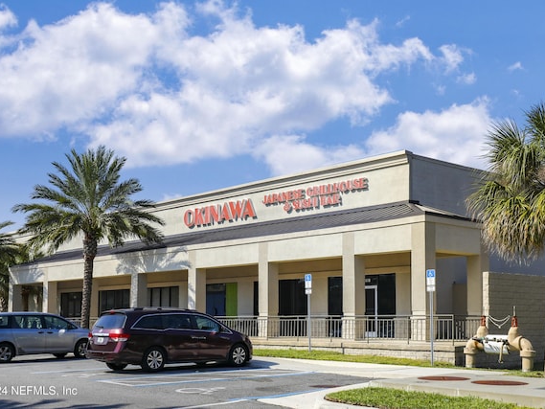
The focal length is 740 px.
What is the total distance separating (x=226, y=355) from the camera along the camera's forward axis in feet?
66.2

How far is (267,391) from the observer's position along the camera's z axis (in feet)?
48.8

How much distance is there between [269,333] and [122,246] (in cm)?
1257

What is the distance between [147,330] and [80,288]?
28.9 metres

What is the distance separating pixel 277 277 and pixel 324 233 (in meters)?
3.48

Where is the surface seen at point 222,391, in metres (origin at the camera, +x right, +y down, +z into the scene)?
(-0.99, 3.72, 14.82)

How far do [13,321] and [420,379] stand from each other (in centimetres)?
1348

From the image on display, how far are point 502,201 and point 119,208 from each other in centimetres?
2145

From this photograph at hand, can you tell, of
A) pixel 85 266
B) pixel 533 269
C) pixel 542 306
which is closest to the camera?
pixel 542 306

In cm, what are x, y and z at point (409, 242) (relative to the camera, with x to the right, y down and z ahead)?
(451, 126, 2449)

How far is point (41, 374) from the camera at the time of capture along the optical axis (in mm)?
18603

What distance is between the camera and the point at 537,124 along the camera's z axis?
59.0 feet

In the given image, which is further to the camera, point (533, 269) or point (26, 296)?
point (26, 296)

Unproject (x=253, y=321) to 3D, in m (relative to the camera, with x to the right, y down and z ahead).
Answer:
(-0.77, 4.71, 30.01)

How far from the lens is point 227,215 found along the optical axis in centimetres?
3562

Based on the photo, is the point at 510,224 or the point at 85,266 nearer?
the point at 510,224

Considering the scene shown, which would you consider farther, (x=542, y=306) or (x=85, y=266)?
(x=85, y=266)

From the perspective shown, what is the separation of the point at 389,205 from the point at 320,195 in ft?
12.8

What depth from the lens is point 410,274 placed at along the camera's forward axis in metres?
28.4

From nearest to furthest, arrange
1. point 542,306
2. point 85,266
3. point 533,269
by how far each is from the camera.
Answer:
point 542,306 < point 533,269 < point 85,266

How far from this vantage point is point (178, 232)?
1514 inches

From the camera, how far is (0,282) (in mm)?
47764

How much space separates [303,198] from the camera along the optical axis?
105 feet
